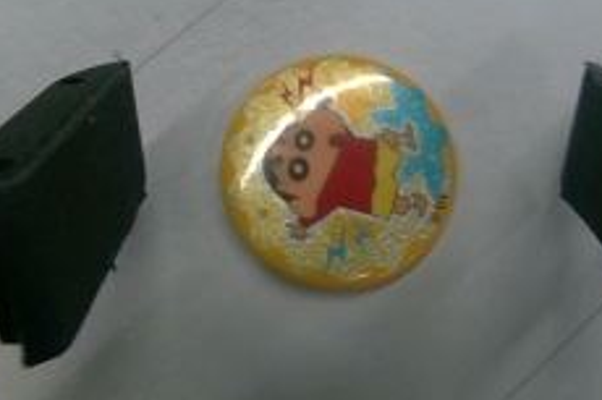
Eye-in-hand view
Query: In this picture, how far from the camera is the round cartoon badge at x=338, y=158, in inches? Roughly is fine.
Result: 4 inches.
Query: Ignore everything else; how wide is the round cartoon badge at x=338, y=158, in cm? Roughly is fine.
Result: 4 centimeters.
